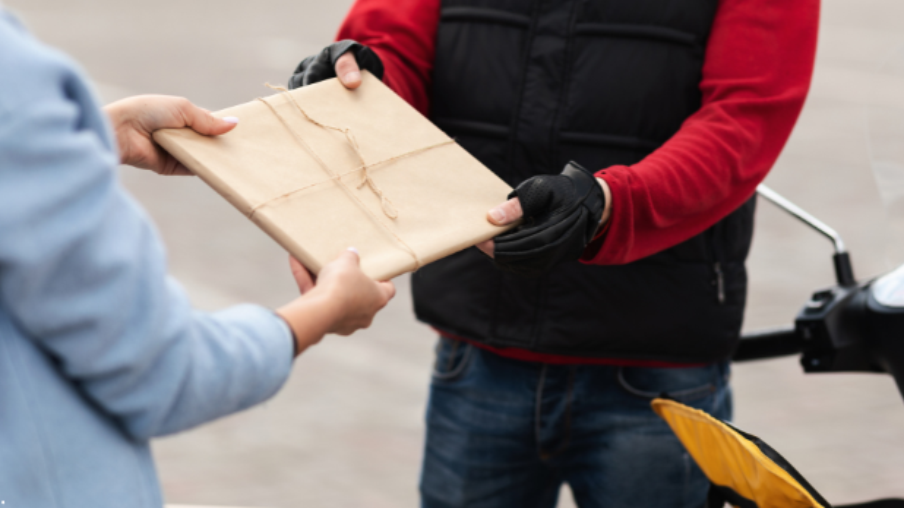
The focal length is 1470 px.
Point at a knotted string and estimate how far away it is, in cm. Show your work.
Pixel: (338, 177)
Endpoints: (258, 98), (422, 261)
Apparent size = √((422 − 258)² + (261 − 98)²) = 231 px
Actual size ≈ 23.1 cm
Distance from the camera = focal length × actual size / apparent size = 1470 × 23.1 / 231 = 147.0 cm
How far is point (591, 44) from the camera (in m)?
1.755
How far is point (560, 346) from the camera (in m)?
1.780
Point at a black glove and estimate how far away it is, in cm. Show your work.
Pixel: (552, 221)
Endpoints: (508, 270), (593, 174)
Apparent size = √((593 − 508)² + (270 − 174)²) = 128 px
Actual size ≈ 13.3 cm
Distance from the camera = focal length × actual size / apparent size = 1470 × 13.3 / 128 = 152.7 cm
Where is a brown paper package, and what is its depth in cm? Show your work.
Pixel: (335, 183)
Endpoints: (154, 133), (502, 230)
Apparent size = √((502 − 154)² + (230 − 133)²) = 361 px
Actual size ≈ 36.6 cm
Distance from the camera = focal length × actual size / apparent size = 1470 × 36.6 / 361 = 149.0 cm
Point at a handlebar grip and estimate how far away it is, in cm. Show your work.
Pixel: (768, 344)
Endpoints: (735, 352), (799, 338)
Apparent size = √((799 − 735)² + (352 − 338)²) = 66 px
Actual size ≈ 8.4 cm
Distance from the camera = focal length × actual size / apparent size = 1470 × 8.4 / 66 = 187.1 cm
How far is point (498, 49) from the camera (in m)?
1.787
